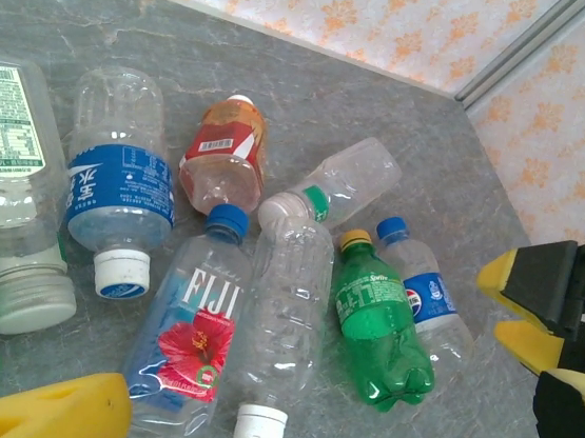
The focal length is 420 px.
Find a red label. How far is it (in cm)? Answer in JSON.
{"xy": [223, 151], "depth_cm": 29.6}
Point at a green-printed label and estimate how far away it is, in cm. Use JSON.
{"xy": [17, 143], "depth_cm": 22.6}
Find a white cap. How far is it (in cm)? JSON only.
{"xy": [260, 427], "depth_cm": 24.5}
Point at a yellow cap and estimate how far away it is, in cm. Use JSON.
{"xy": [355, 238], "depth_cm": 39.1}
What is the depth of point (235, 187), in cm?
31.3
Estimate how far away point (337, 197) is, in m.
0.370
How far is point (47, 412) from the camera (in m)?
0.073
